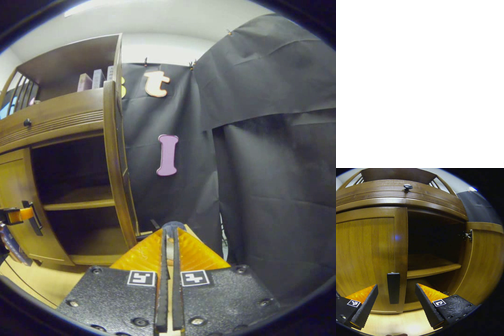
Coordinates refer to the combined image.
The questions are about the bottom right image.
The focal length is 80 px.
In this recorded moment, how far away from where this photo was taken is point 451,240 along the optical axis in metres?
0.358

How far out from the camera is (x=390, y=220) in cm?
14.4

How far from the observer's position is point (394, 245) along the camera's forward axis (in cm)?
16.5

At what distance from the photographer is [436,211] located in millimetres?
192

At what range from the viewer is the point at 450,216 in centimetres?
21.7

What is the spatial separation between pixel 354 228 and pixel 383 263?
12.4 centimetres

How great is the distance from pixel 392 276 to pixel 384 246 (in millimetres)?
85

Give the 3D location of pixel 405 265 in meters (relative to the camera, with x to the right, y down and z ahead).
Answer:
(-0.036, 0.039, 0.190)

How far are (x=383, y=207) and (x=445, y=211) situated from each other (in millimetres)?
185

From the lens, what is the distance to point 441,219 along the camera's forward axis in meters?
0.240

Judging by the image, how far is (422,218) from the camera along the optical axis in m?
0.247

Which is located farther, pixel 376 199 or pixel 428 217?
pixel 428 217

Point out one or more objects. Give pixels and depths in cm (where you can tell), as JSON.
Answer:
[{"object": "black handle", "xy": [393, 287], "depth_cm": 17.0}, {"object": "shelf", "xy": [432, 270], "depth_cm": 24.1}, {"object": "pale wood worktop", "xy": [394, 323]}, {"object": "cabinet", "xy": [394, 193]}]

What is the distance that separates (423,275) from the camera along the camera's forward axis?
21.8 centimetres

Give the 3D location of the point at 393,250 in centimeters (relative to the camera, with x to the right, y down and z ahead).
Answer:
(-6.3, -0.5, 16.7)

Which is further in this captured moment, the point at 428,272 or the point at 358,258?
the point at 428,272

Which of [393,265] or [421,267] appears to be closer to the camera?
[393,265]

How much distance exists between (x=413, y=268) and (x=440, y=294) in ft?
0.554
